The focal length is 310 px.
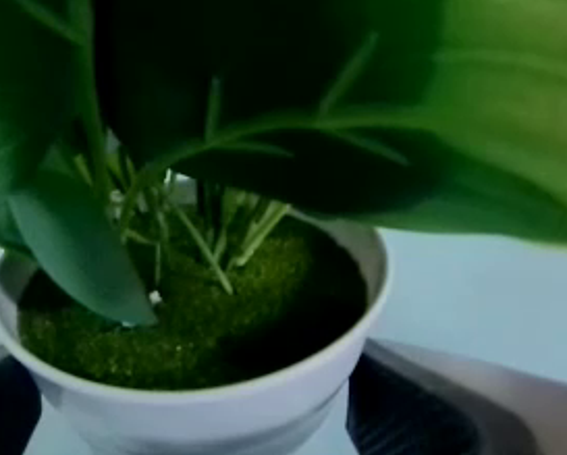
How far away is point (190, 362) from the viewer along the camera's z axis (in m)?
0.093

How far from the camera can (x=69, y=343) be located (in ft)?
0.279

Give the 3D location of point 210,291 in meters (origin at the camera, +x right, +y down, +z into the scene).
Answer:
(-0.024, 0.023, 0.106)

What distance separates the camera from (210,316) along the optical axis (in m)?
0.102

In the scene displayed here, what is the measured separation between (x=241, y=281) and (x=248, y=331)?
0.057 feet

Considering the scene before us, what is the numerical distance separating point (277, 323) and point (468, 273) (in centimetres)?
18.5

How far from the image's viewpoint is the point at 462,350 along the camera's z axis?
6.83 inches

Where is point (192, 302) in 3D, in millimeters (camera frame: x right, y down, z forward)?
(-30, 26, 103)

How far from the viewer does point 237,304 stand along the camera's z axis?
0.349 feet

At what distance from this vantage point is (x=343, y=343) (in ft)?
0.259

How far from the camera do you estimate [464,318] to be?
18.8 cm

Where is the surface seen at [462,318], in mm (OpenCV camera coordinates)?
(109, 55, 188)

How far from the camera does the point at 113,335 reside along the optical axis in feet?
0.298

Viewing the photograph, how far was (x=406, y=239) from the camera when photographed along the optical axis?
274 mm
